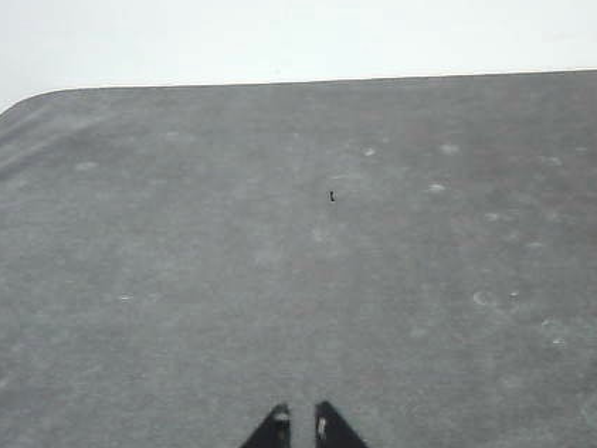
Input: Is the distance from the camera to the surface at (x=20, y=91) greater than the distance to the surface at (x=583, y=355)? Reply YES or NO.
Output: YES
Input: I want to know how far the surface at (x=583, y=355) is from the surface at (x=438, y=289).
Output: 3.3 in
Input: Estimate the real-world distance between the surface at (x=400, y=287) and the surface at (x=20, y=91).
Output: 22.0 in
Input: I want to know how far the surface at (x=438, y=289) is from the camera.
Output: 14.2 in
